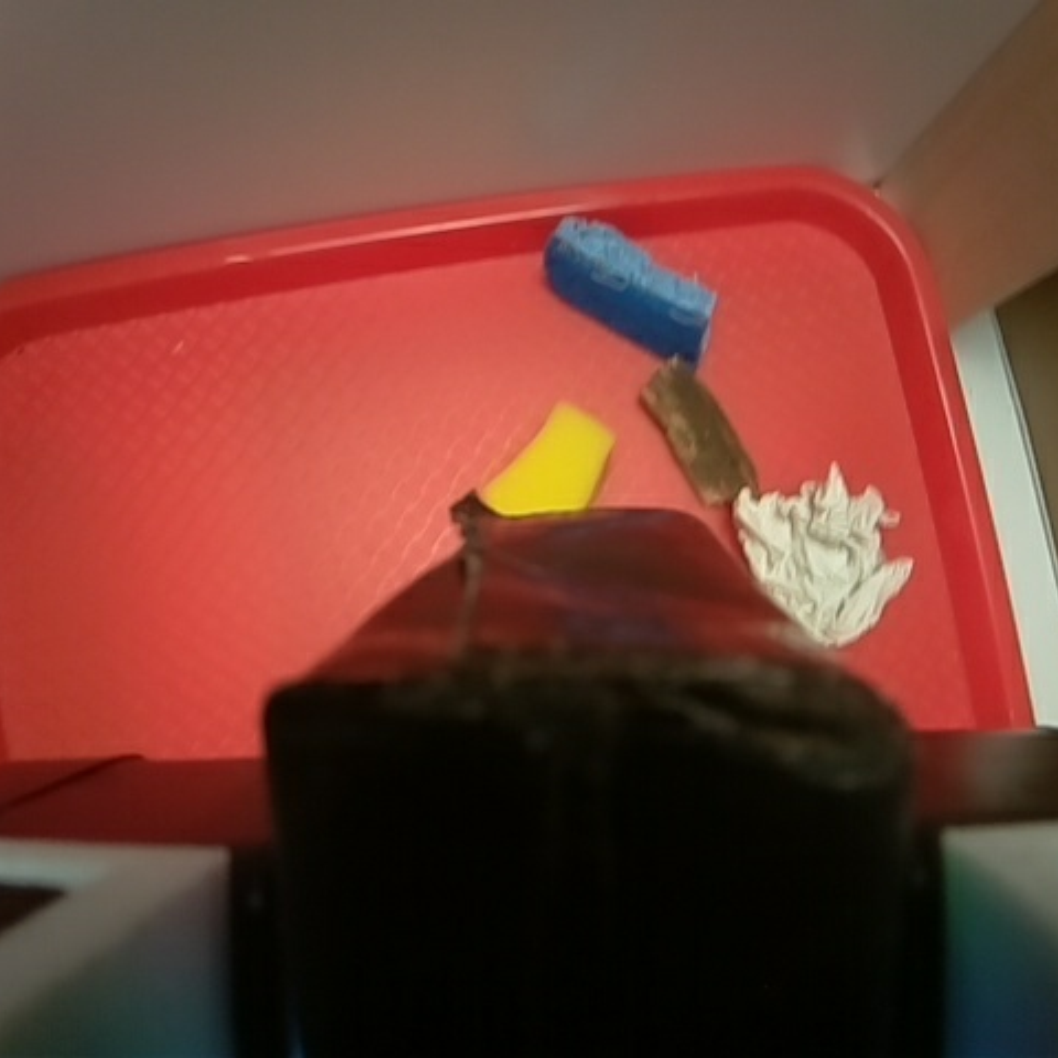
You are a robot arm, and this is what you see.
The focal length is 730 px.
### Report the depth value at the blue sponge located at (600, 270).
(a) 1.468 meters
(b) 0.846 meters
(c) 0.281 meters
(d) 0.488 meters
(c) 0.281 meters

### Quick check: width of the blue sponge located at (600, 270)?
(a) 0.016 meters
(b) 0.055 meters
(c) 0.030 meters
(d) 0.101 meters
(c) 0.030 meters

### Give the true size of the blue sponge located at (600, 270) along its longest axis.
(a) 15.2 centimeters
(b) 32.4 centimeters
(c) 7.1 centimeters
(c) 7.1 centimeters

